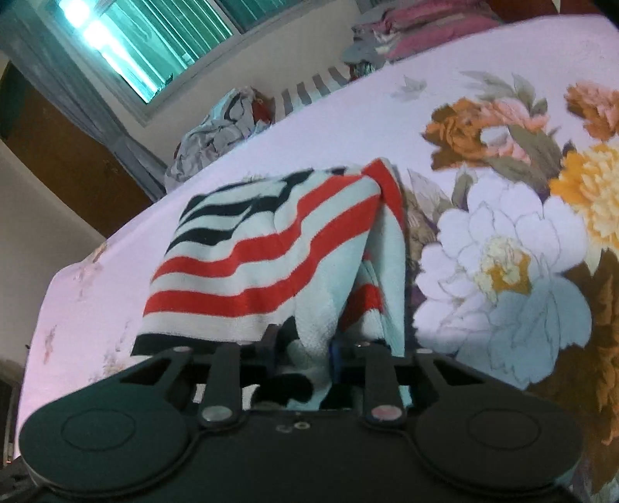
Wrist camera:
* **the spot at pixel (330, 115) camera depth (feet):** 1.1
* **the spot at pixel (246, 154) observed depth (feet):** 1.4
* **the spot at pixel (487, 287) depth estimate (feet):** 0.5
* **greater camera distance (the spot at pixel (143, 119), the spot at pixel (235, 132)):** spot at pixel (143, 119)
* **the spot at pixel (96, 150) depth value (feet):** 5.4
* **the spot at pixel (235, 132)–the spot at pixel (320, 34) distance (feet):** 2.7
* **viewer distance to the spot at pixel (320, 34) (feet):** 4.2
